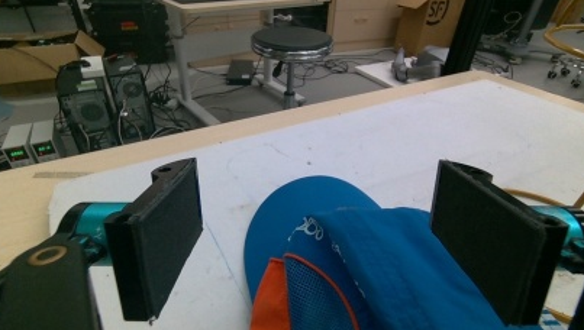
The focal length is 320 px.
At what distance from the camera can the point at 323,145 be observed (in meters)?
0.43

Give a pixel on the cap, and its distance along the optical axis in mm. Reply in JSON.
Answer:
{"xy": [354, 264], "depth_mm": 159}

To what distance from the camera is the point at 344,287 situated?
179mm

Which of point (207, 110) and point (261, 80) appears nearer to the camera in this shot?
point (207, 110)

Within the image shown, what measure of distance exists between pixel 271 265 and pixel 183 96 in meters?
1.76

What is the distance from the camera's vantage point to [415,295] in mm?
140

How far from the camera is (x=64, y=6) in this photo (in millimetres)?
2264

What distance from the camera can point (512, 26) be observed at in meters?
3.14

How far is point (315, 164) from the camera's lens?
0.39 metres

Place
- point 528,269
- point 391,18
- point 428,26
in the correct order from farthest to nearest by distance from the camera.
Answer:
point 391,18 → point 428,26 → point 528,269

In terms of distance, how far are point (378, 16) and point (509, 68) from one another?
1251 mm

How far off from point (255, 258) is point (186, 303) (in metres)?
0.06

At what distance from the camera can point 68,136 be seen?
54.74 inches

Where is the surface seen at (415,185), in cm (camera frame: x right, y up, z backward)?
(14.2, -2.4, -36.5)

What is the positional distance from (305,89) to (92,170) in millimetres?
1955

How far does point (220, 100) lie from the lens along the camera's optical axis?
2.00 metres

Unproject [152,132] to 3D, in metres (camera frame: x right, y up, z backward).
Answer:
(-0.723, 0.170, -1.613)

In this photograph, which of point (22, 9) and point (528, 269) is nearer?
point (528, 269)
